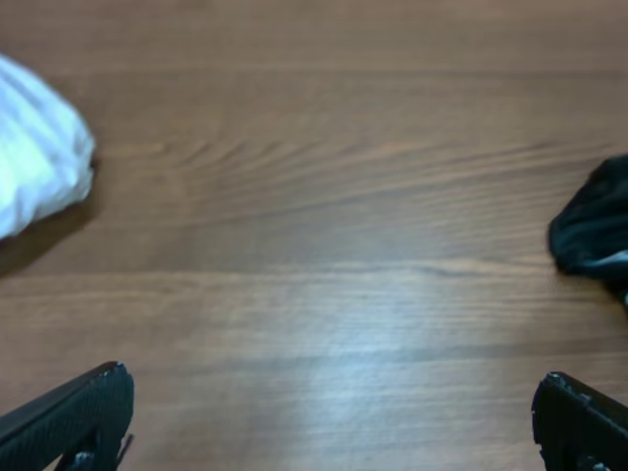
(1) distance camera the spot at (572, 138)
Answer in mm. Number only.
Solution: 413
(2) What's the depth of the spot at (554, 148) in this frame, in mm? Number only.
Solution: 406
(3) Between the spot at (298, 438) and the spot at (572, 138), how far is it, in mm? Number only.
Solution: 381
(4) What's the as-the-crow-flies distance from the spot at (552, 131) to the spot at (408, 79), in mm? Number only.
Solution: 155
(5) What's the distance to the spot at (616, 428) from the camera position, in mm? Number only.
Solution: 66
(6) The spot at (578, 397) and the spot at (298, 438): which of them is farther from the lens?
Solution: spot at (298, 438)
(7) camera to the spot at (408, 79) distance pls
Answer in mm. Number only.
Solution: 432
